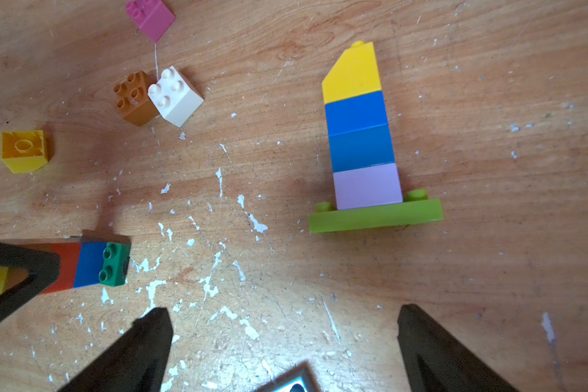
**Question:** Quick one, camera's view: which side of the white brick seen at x=175, y=95 is closer to the gripper, left or right?
**Answer:** Right.

**Question:** Coming at the brown brick seen at x=133, y=98 from the side nearest the gripper: is that from the right or left in the image?
**Answer:** Right.

**Question:** Facing the same way as the lens, would the white brick seen at x=175, y=95 be off to your left or right?
**Answer:** Left.

**Question:** If a right-to-left scan line sweeps across the photo, does it pass the gripper after or before the brown brick seen at x=133, y=98?
**Answer:** Before.

